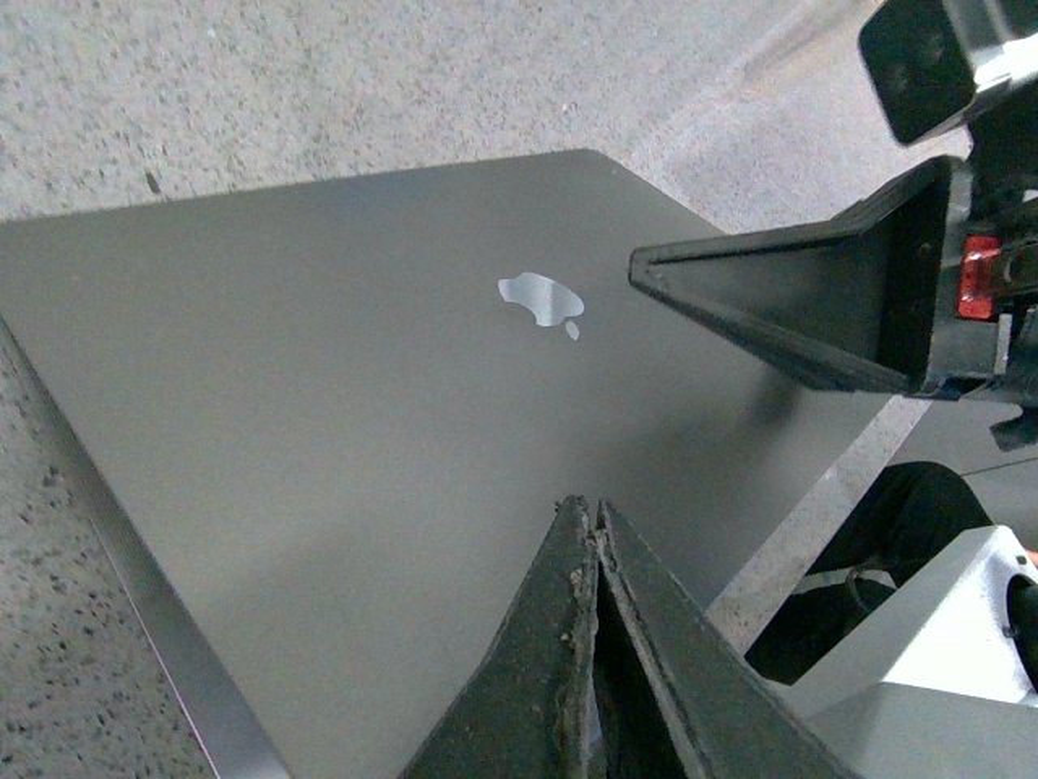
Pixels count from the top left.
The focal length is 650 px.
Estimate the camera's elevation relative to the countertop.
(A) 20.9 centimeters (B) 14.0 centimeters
A

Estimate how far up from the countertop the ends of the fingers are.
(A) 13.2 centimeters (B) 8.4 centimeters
A

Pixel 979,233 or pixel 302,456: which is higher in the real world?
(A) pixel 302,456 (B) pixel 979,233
B

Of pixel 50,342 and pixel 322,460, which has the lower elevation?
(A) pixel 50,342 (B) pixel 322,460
A

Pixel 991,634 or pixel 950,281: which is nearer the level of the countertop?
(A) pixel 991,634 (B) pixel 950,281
A

